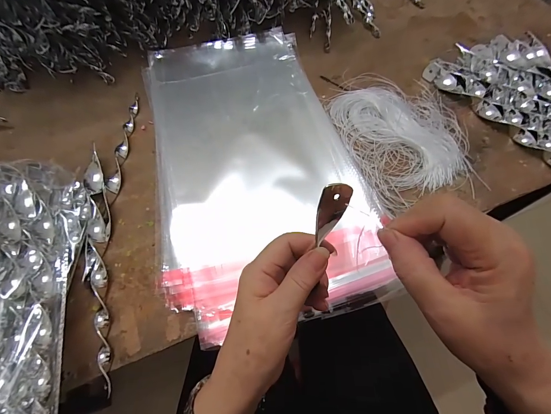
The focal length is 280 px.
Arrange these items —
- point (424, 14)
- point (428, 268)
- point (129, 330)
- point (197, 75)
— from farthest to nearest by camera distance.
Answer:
point (424, 14) > point (197, 75) > point (129, 330) > point (428, 268)

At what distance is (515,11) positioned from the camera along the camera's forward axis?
51.9 centimetres

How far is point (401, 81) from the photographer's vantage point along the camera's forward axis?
0.452 metres

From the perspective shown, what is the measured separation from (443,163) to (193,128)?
335mm

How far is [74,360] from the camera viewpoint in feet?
0.907

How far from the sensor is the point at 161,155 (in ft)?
1.231

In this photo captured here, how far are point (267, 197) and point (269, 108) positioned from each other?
136 millimetres

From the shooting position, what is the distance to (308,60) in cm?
47.9

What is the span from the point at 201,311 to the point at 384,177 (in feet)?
0.891

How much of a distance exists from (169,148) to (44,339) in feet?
0.786

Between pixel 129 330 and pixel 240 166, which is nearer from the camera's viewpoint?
pixel 129 330

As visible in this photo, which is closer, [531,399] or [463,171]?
[531,399]

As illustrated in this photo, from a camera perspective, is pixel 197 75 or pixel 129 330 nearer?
pixel 129 330

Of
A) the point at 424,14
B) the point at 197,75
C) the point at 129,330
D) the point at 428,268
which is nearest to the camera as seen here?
the point at 428,268

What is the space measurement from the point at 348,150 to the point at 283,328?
264 mm

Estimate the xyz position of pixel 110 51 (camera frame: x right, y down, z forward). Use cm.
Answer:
(-28.1, -26.3, 48.2)

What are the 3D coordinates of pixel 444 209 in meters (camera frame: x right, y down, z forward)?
(0.094, 0.001, 0.157)

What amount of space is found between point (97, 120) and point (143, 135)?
0.091 meters

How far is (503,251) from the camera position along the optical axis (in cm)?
15.0

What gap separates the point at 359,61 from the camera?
476 mm

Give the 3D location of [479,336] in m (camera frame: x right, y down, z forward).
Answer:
(0.114, 0.072, 0.159)

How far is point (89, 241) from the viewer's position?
322 mm

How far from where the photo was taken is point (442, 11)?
1.741 ft
